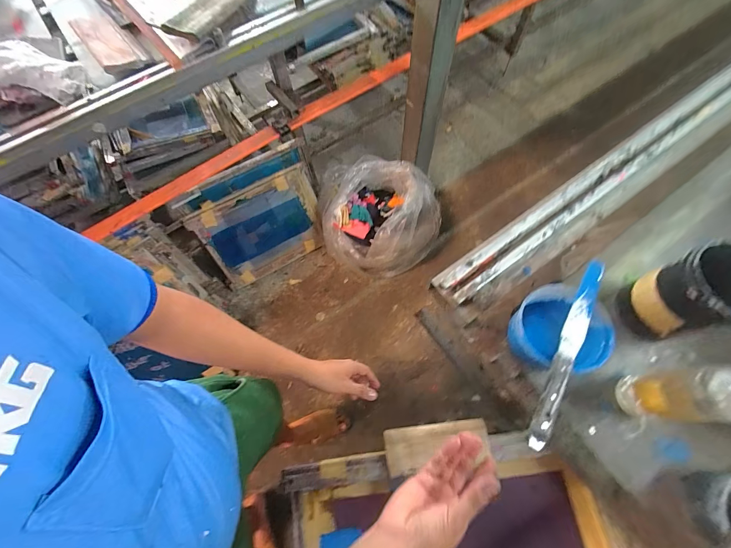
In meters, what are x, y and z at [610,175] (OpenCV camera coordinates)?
(0.470, -0.189, 0.610)

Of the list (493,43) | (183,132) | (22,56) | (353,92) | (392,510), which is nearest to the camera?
(392,510)

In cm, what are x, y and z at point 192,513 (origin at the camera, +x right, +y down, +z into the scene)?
(-16.4, 22.7, 30.2)

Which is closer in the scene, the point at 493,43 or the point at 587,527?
the point at 587,527

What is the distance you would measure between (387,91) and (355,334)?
1.318m

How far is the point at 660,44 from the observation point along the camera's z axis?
1518mm

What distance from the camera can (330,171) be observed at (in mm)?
1360

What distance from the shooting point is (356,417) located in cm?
124.8

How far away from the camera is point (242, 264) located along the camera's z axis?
1.462 metres

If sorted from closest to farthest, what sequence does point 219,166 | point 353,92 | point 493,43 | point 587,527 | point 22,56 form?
point 587,527 < point 22,56 < point 353,92 < point 219,166 < point 493,43

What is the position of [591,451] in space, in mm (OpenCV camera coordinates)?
(340, 267, 479)

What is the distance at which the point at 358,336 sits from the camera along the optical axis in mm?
1391

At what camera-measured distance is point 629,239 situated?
1.920ft

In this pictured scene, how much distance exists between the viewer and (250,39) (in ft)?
3.012

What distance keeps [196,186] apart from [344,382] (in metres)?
1.211

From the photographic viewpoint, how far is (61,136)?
1118 mm

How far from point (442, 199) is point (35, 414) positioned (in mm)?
1501

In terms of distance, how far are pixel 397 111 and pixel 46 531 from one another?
1709mm

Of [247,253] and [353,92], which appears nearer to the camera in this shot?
[353,92]

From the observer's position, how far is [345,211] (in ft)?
4.499

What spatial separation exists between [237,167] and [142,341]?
3.751ft

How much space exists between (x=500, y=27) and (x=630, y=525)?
6.382ft

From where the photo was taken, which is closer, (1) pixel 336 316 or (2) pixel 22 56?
(2) pixel 22 56
